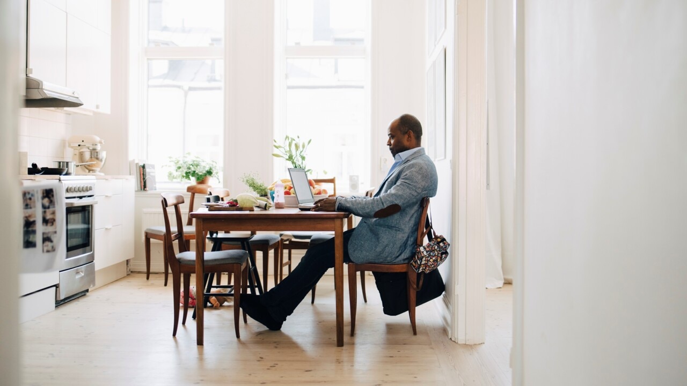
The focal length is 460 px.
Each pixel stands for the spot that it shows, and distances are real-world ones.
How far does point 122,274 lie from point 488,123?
3.92 m

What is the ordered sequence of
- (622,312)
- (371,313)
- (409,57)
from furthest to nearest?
(409,57) > (371,313) > (622,312)

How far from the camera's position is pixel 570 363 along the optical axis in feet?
3.41

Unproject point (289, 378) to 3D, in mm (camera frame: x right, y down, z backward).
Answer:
(-254, 875, -2146)

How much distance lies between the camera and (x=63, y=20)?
385cm

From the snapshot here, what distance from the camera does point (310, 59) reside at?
5.12m

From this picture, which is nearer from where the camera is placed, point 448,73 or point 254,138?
point 448,73

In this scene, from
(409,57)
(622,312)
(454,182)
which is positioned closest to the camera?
(622,312)

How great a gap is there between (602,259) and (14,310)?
99cm

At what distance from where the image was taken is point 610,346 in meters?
0.88

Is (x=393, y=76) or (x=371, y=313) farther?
(x=393, y=76)

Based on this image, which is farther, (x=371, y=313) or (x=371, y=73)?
(x=371, y=73)

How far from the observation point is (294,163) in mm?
3686

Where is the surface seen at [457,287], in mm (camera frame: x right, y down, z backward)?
(665, 552, -2674)

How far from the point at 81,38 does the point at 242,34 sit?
1.50 meters

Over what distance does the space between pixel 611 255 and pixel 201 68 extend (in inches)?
196

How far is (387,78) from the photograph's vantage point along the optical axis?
4750mm

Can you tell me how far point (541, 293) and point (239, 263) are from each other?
186 cm

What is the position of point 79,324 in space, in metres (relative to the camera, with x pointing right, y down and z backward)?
(-1.76, 0.87, -3.04)

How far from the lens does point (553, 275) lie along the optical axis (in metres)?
1.14

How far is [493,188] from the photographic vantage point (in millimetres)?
4414

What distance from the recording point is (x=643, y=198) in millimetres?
777

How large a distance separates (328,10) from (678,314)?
496 cm
